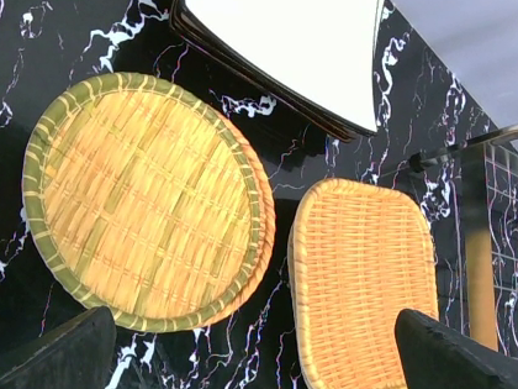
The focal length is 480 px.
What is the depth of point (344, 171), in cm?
50.3
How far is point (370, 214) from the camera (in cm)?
46.7
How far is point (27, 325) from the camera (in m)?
0.301
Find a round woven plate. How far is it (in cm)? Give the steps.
Position in the image: (148, 201)
Edge pixels: (35, 129), (258, 283)
Size in pixels = √((258 − 35)² + (283 − 129)²) = 271 px
Actual size ≈ 19.2 cm
Depth = focal length × actual size / size in pixels = 480 × 19.2 / 271 = 34.0 cm
